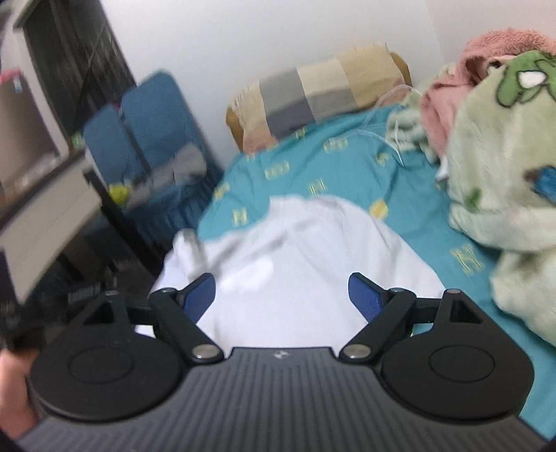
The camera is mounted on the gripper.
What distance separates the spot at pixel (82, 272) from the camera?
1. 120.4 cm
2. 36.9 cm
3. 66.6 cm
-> 1
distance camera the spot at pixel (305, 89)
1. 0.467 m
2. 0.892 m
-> 2
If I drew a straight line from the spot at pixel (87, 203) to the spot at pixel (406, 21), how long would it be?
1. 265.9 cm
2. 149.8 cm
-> 2
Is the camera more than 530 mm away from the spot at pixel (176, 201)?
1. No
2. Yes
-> 2
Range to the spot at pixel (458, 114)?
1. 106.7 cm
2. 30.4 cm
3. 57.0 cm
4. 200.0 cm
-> 2
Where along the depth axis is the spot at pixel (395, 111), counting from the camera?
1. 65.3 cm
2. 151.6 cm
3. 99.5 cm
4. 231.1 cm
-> 1
